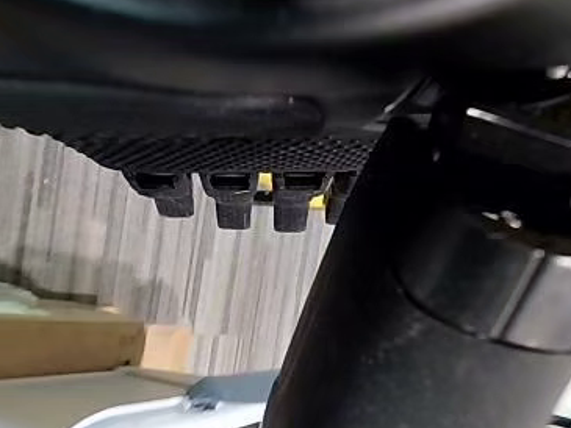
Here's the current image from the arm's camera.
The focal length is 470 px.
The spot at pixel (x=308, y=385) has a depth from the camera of seven centimetres.
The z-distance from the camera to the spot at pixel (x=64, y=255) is seventy centimetres.
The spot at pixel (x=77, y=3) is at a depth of five centimetres.
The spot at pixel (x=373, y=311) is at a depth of six centimetres.
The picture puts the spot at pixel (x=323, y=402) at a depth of seven centimetres.
